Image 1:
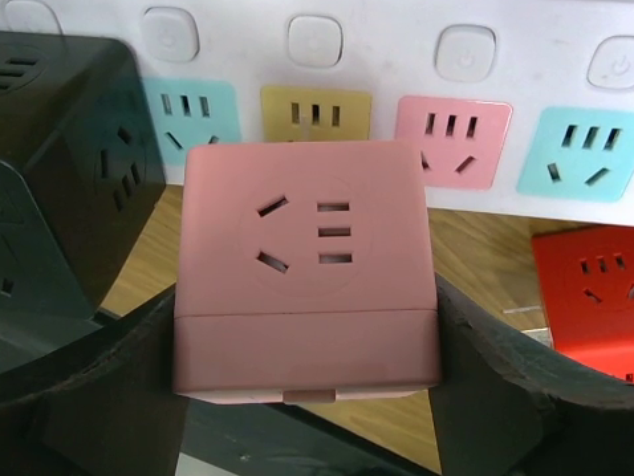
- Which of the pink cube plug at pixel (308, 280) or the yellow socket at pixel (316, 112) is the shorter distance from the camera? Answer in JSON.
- {"result": "pink cube plug"}
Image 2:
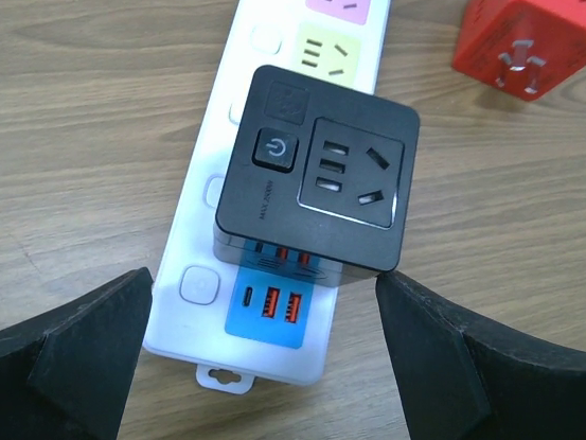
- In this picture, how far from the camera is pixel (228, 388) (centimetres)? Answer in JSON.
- {"result_cm": 18.7}
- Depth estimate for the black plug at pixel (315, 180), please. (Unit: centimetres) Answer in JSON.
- {"result_cm": 13.0}
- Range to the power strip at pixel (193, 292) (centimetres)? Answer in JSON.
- {"result_cm": 16.9}
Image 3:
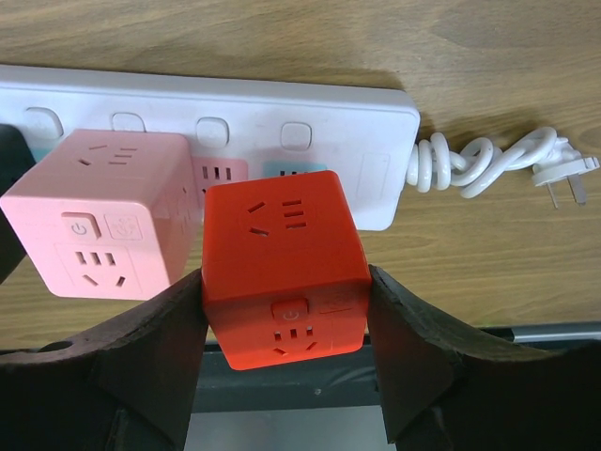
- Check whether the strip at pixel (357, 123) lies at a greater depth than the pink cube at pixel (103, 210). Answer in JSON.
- {"result": true}
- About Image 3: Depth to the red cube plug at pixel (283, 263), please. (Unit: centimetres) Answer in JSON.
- {"result_cm": 13.0}
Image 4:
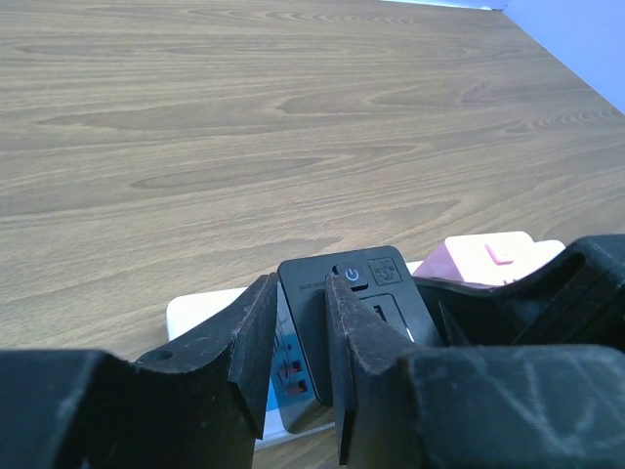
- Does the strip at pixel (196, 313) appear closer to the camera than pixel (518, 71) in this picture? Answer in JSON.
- {"result": true}
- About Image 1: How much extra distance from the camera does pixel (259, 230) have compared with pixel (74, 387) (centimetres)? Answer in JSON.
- {"result_cm": 4.5}
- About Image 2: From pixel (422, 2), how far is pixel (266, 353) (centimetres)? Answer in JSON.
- {"result_cm": 24.1}
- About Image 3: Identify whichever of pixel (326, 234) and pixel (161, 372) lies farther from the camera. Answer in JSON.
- {"result": "pixel (326, 234)"}
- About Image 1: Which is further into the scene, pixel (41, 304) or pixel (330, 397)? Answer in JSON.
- {"result": "pixel (41, 304)"}
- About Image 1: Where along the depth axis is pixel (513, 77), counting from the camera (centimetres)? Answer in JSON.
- {"result_cm": 14.7}
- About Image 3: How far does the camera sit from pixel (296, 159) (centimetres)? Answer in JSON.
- {"result_cm": 19.8}
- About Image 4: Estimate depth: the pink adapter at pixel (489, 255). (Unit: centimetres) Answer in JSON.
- {"result_cm": 18.8}
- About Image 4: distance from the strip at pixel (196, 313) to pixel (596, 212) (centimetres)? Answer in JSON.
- {"result_cm": 41.5}
